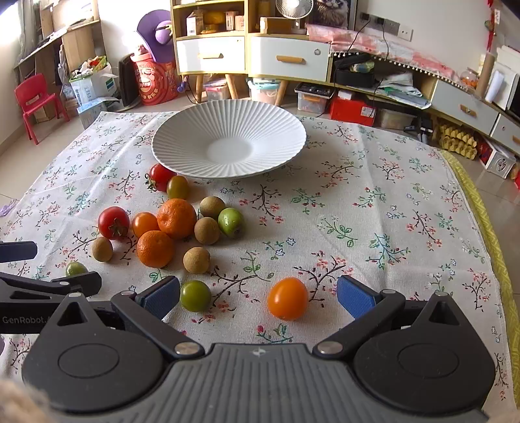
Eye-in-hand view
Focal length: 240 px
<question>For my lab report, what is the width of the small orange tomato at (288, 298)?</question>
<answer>31 millimeters.</answer>
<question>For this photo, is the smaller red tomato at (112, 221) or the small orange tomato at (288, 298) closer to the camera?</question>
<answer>The small orange tomato.</answer>
